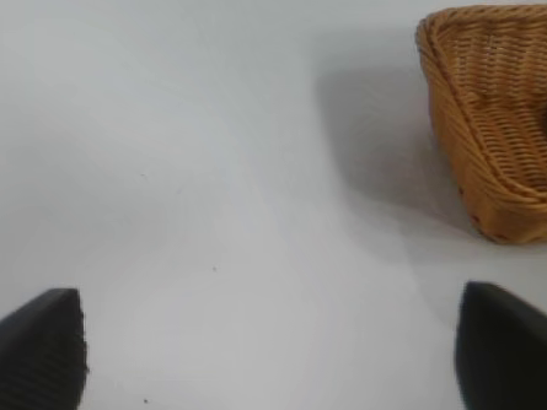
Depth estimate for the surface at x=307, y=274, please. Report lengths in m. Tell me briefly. 0.430 meters, roughly.
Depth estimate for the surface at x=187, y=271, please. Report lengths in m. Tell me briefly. 0.426 meters, roughly.
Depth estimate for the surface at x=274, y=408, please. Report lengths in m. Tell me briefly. 0.370 meters, roughly.
